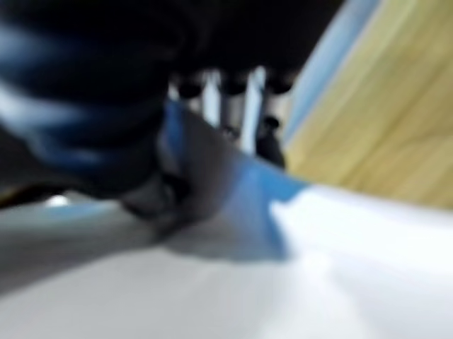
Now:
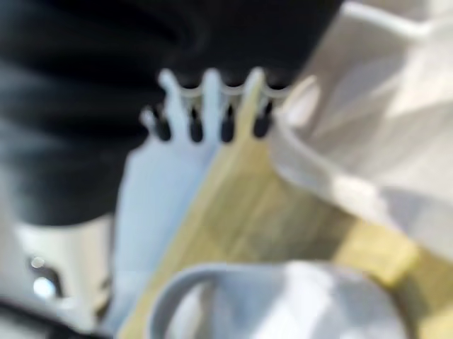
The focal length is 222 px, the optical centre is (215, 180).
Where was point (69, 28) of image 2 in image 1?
on the gripper
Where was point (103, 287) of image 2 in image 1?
moved
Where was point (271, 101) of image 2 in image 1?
on the gripper
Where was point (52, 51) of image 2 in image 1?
on the gripper
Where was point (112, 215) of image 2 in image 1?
on the gripper
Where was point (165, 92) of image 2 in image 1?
on the gripper
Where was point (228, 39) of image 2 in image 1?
on the gripper
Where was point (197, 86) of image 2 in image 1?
on the gripper
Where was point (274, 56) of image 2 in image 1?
on the gripper
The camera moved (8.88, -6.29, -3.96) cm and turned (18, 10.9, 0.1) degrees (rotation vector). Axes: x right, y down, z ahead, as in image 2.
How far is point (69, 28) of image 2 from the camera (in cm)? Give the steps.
In image 1: it moves with the camera, so can't triangulate
Depth ≈ 4.3 cm
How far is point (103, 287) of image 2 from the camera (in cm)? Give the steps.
In image 1: it moved, so can't triangulate
Depth ≈ 10.7 cm
